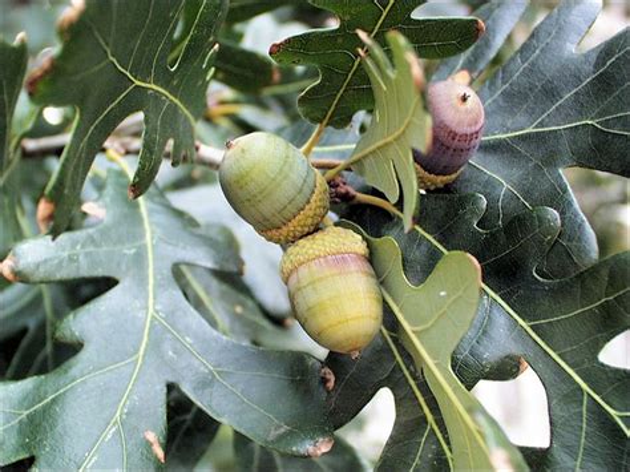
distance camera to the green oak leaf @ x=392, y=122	10.6 inches
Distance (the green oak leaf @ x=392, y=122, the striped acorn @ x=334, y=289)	1.5 inches
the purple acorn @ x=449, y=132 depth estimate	11.2 inches
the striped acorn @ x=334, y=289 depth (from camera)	11.0 inches
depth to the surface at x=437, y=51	12.0 inches
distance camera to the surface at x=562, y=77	12.5 inches
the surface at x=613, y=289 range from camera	11.3 inches
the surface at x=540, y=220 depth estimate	11.5 inches
